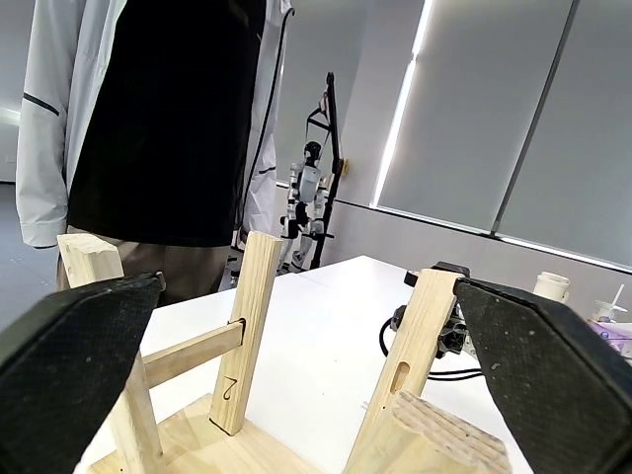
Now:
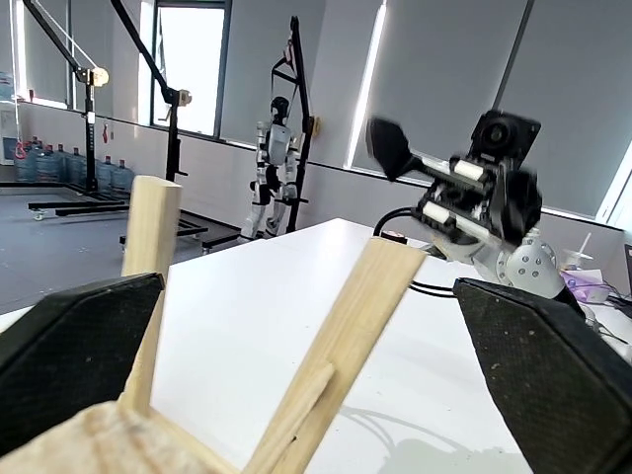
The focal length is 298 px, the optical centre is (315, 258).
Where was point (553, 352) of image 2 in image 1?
on the gripper
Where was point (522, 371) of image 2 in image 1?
on the gripper
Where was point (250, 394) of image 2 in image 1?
[281, 420]
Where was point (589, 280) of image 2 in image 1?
[623, 334]
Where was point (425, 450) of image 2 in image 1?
out of view
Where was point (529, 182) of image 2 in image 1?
moved
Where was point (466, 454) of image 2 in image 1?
out of view
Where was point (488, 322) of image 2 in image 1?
on the gripper
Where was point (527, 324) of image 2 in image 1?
on the gripper
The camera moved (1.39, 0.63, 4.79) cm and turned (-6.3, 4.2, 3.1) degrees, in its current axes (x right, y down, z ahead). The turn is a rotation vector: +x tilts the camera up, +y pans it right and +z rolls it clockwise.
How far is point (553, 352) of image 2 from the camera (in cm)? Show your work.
Match in image 1: it moves with the camera, so can't triangulate
Depth: about 5.9 cm
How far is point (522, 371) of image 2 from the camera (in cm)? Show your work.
Match in image 1: it moves with the camera, so can't triangulate
Depth: about 6.7 cm
